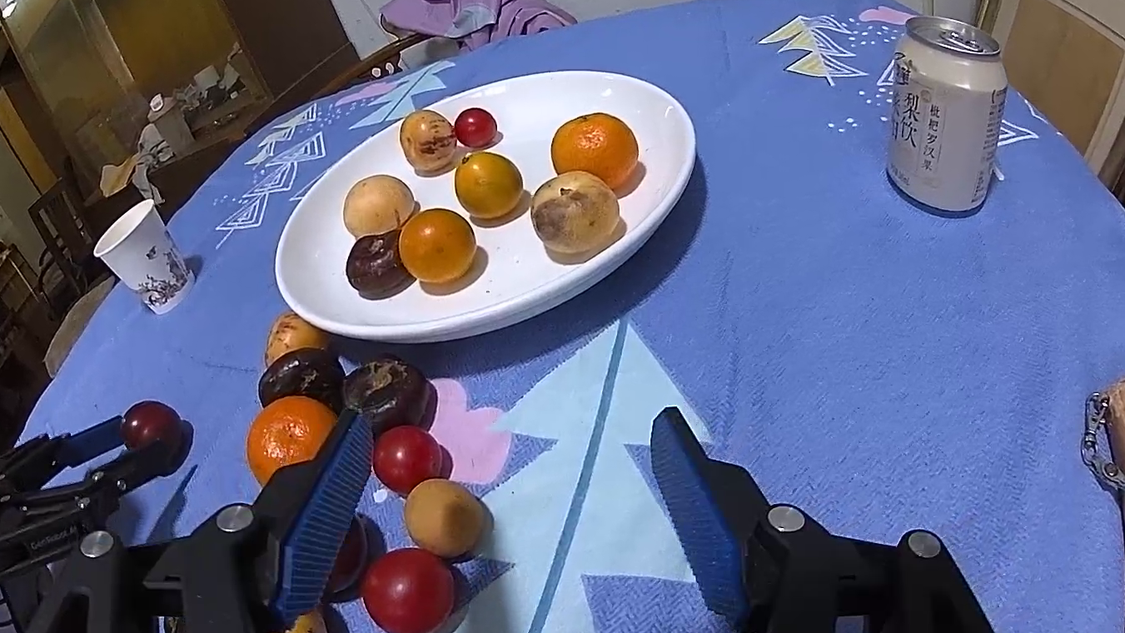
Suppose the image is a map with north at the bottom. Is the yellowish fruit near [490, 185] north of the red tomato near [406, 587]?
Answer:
No.
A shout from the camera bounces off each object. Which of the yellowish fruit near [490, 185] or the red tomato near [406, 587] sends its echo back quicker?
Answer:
The red tomato.
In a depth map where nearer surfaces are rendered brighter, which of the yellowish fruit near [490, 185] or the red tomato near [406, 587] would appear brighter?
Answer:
The red tomato.
